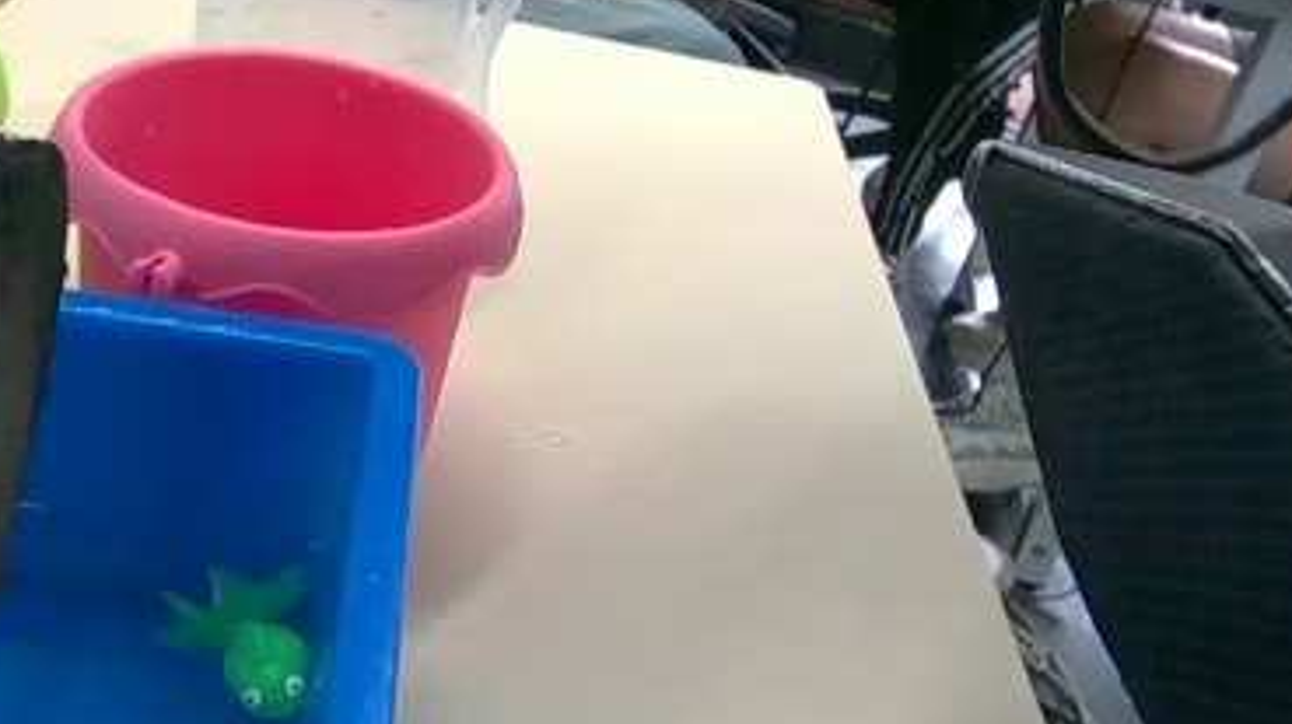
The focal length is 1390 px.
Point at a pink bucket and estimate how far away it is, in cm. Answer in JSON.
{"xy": [257, 183], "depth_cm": 41.4}
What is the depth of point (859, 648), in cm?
35.3
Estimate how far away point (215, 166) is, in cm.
40.5
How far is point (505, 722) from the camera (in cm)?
30.4
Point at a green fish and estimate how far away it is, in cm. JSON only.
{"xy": [264, 659], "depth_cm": 28.5}
